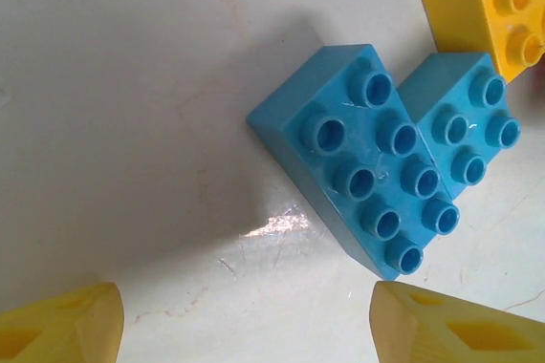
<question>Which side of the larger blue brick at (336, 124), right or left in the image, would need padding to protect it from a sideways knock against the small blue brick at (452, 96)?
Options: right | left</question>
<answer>right</answer>
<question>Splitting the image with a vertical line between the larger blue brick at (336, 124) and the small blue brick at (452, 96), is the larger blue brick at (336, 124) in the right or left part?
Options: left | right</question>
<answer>left</answer>
